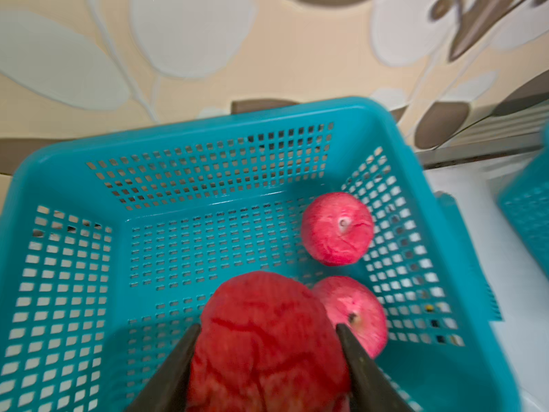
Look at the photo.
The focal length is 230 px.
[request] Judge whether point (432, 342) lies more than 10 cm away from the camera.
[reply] yep
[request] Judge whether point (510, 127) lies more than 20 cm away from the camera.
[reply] yep
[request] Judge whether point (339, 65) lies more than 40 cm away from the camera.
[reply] nope
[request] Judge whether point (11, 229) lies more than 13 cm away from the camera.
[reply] yep
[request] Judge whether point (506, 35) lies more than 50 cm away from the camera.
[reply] nope
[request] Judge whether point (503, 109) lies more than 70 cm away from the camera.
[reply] nope
